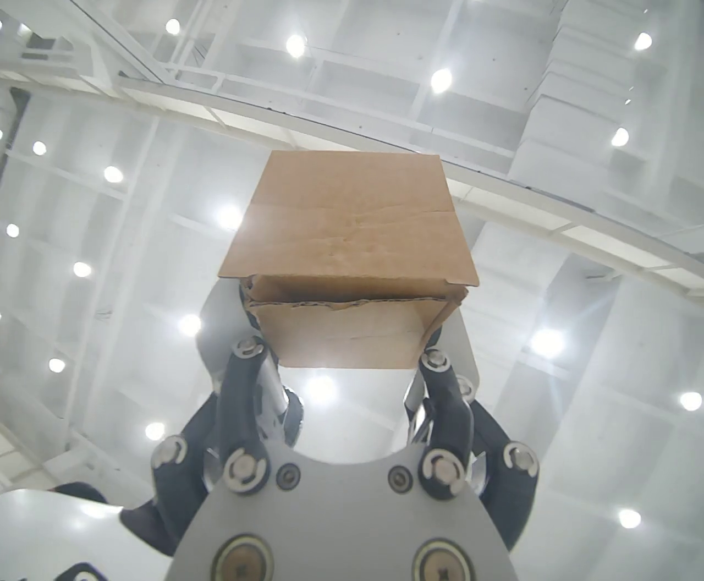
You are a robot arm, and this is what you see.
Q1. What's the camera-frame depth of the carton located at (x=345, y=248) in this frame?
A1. About 0.09 m from the camera.

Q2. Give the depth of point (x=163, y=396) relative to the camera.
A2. I'd say 6.33 m.

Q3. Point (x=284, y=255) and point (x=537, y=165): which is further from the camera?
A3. Point (x=537, y=165).

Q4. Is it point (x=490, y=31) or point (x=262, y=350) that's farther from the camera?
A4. My answer is point (x=490, y=31).

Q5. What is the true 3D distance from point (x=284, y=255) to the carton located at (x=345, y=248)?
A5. Just about 0.02 m.

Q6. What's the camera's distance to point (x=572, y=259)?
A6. About 5.40 m.

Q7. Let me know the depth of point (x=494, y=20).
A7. It's 5.37 m away.

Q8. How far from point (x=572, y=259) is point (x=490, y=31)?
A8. 5.44 m or so.

